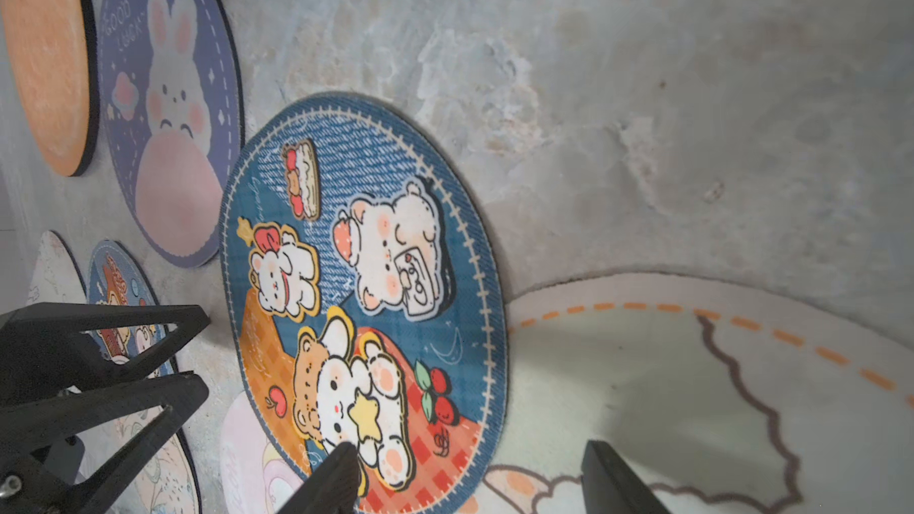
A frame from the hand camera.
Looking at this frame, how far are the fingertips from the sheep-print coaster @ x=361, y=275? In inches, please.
3.3 in
